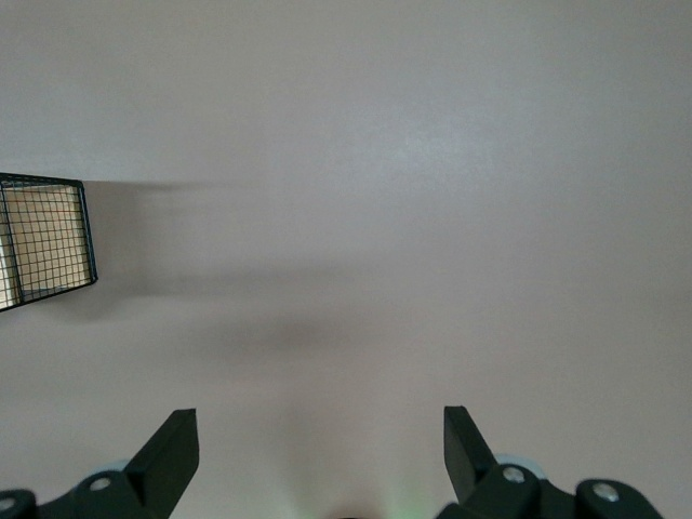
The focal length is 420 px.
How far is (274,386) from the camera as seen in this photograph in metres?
0.668

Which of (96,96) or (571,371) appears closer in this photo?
(96,96)

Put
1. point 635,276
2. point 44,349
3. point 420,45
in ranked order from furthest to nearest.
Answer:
point 44,349, point 635,276, point 420,45

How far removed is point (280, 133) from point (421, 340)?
1.236ft

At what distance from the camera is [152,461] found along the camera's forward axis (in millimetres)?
116

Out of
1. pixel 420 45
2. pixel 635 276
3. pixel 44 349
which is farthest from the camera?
pixel 44 349

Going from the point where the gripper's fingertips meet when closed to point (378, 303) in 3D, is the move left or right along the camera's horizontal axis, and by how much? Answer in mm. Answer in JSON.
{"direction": "right", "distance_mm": 57}

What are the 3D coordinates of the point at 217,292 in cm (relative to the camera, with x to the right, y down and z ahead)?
(-20.3, 4.8, 64.8)

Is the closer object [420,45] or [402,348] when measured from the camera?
[420,45]

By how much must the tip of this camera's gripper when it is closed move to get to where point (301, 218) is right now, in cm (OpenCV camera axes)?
(-6.0, -12.3, 46.4)

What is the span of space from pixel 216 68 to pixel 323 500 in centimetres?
70.0

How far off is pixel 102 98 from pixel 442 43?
0.500 metres

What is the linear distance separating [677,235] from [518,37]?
0.374 m

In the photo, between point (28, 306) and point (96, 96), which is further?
point (28, 306)

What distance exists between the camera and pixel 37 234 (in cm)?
53.9

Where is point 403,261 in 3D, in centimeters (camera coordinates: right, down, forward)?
(8.3, 0.0, 63.3)

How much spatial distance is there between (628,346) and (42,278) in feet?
2.781

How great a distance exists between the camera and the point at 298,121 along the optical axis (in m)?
0.608

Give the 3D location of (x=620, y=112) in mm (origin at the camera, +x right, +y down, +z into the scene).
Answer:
(388, -212, 593)

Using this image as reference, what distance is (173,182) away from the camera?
62.4cm

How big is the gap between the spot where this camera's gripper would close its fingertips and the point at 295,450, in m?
0.582

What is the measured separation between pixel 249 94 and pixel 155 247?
0.886 feet

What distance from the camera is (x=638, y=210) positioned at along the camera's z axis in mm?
612

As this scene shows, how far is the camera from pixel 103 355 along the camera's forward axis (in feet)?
2.190

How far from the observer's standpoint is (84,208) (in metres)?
0.628

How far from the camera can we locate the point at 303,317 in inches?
25.59

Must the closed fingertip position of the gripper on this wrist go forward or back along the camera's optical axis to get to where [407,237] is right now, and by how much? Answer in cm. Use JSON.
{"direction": "forward", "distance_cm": 46.4}
